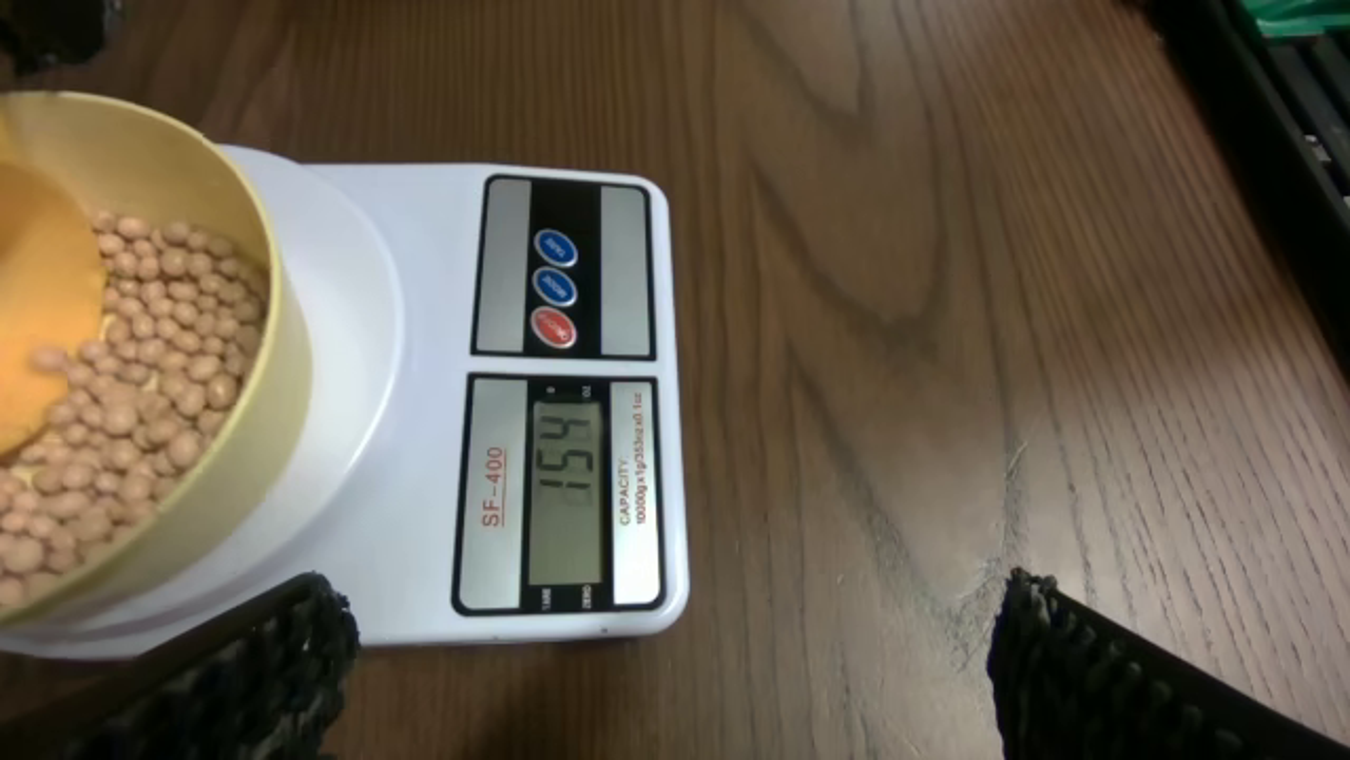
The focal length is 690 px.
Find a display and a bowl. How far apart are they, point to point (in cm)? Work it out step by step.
Display: pixel (570, 431), depth ≈ 20.0 cm
Bowl: pixel (129, 159), depth ≈ 17.7 cm
Gap across the image ≈ 13.3 cm
Depth gap = 20.0 - 17.7 = 2.3 cm
Total distance = √(gap across the image² + depth gap²) = √(13.3² + 2.3²) = 13.5 cm
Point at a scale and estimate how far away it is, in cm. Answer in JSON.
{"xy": [475, 497], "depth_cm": 18.7}
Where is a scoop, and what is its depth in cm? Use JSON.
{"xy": [53, 275], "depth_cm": 17.4}
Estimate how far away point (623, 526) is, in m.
0.191
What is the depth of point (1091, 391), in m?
0.236
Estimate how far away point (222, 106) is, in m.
0.268
